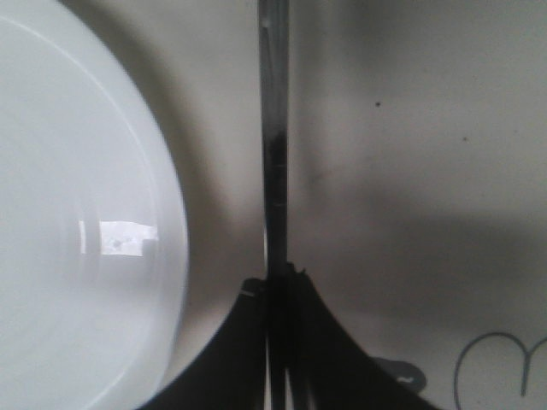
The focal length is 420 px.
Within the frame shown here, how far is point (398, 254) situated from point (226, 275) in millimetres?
60

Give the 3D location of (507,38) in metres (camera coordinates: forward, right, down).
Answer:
(0.136, 0.075, -0.050)

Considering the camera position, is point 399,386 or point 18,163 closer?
point 399,386

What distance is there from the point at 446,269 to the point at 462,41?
75 mm

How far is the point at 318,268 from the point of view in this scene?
0.479 feet

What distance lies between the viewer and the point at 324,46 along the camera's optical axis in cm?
13.7

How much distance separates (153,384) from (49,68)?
110 millimetres

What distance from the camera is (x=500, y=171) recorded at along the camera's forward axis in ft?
0.46

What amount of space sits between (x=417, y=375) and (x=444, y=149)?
0.260 ft

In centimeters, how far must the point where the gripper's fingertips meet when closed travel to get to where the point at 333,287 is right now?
3.6

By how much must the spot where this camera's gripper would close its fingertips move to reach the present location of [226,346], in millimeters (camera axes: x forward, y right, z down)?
(-37, -11, -4)

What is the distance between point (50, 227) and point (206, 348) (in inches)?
3.78

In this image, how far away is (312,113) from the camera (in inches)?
5.50

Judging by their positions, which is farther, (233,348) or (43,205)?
(43,205)

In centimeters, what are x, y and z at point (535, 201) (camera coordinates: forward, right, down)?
(14.1, 8.8, 0.2)

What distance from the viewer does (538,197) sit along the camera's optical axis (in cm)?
14.1

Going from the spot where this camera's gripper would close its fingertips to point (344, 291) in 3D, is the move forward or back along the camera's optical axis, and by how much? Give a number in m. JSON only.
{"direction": "forward", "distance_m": 0.031}

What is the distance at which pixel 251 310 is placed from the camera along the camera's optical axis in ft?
0.30

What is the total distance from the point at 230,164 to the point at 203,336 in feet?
0.20

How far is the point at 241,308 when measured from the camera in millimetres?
94

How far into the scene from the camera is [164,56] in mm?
138

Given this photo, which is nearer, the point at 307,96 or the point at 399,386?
the point at 399,386

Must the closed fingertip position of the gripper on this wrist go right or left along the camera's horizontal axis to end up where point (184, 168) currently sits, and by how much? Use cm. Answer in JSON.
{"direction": "left", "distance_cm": 3.2}

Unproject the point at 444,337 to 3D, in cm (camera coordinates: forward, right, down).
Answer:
(14.7, 6.0, 5.0)

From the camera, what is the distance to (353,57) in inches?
5.42
